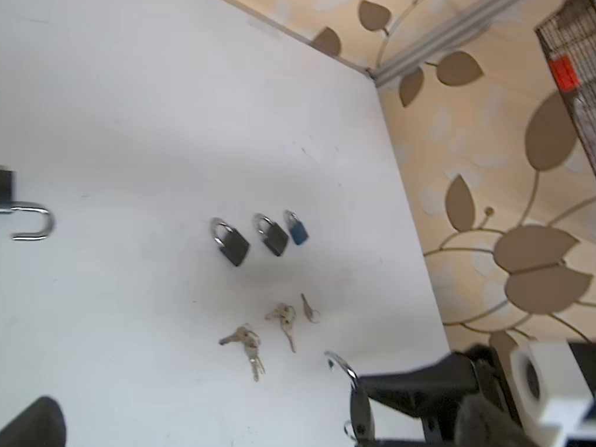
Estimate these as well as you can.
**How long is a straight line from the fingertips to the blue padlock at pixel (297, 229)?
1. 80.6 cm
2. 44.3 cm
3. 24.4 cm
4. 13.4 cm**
2

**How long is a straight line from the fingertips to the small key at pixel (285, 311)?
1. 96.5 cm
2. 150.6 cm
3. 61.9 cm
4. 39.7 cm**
4

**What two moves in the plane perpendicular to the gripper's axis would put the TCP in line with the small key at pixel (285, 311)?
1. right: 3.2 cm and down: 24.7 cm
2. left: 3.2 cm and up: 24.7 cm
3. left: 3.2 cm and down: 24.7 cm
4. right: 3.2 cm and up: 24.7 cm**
1

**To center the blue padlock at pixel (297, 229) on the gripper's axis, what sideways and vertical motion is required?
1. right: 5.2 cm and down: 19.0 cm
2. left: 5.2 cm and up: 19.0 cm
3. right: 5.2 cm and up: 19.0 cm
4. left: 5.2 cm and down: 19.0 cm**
1

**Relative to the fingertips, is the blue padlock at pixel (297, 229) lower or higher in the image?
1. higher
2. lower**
1

